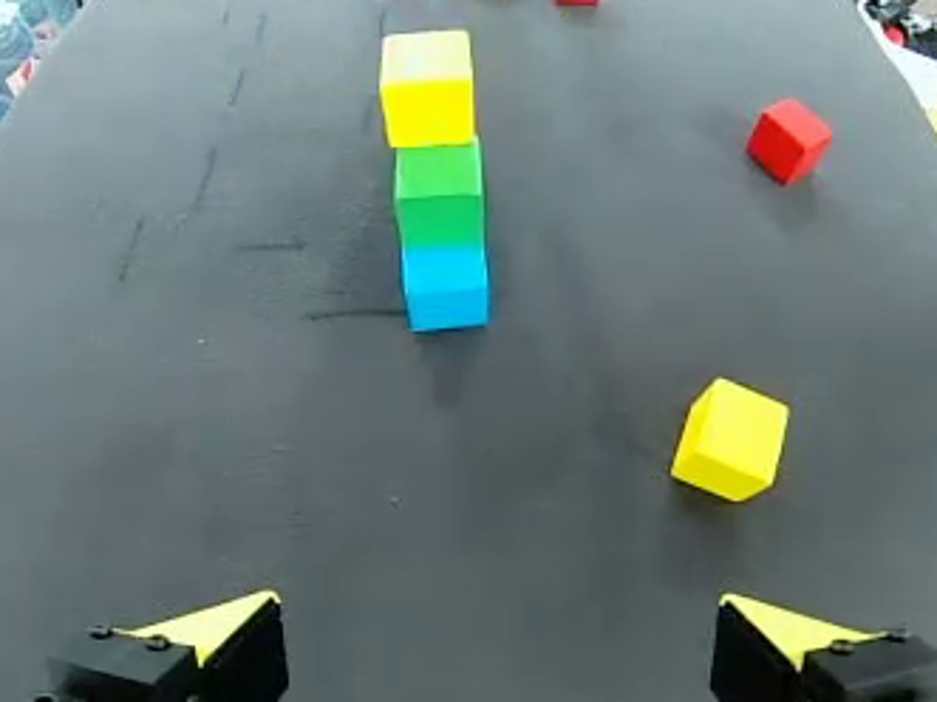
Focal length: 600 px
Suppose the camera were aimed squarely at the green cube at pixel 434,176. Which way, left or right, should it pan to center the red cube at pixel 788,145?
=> right
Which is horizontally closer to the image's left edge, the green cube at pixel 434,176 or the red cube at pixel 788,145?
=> the green cube
